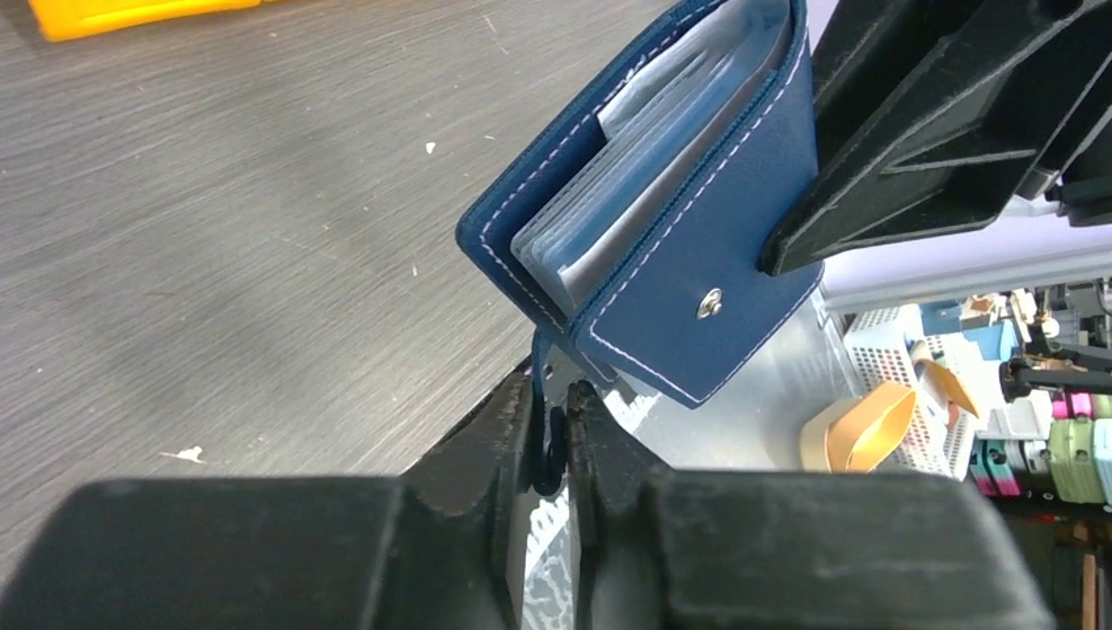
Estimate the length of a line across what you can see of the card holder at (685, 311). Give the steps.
Physical span ~ 7.8 cm
Edges: (552, 340), (810, 76)
Span in pixels = sqrt((810 - 552)**2 + (340 - 76)**2) = 369 px
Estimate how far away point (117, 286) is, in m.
0.309
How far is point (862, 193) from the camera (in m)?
0.142
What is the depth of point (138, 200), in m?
0.322
